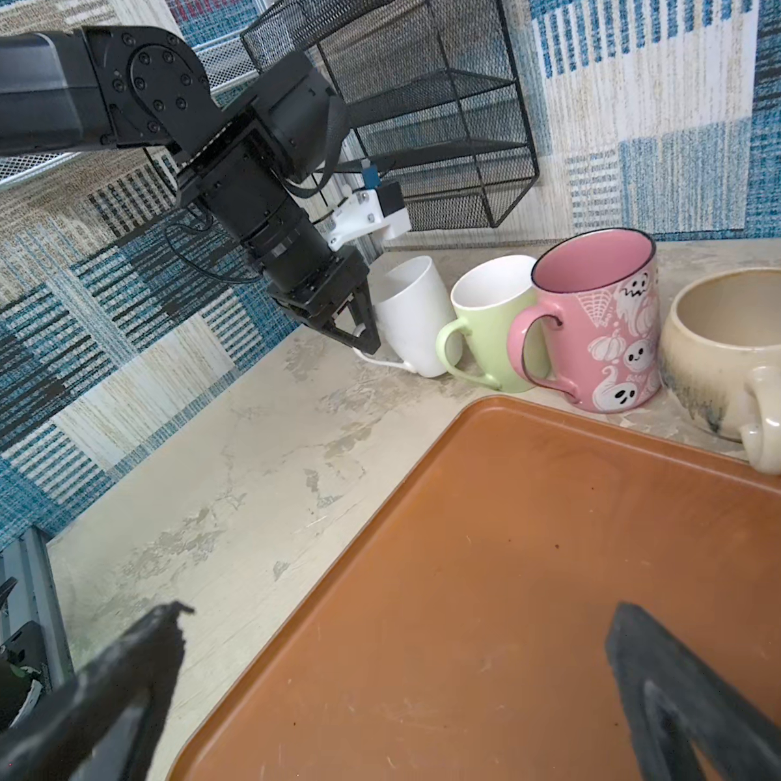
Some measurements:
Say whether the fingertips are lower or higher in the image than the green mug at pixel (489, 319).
Lower.
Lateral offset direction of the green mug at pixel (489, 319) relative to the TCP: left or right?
Right.
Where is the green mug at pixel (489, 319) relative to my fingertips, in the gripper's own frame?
3.3 inches to the right, 1.4 inches down and 11.7 inches forward.
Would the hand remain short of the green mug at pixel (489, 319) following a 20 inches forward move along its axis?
no
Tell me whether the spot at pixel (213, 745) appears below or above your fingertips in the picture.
Below.
